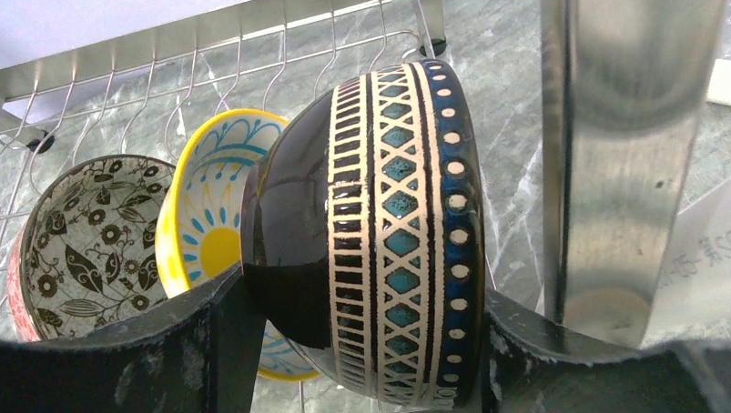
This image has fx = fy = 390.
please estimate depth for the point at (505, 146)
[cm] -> Approximately 28.1cm.
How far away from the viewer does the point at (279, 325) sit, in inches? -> I'd say 4.2in.
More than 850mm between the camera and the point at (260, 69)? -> No.
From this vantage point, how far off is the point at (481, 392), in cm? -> Roughly 8.9cm.
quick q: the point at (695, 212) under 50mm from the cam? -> No.
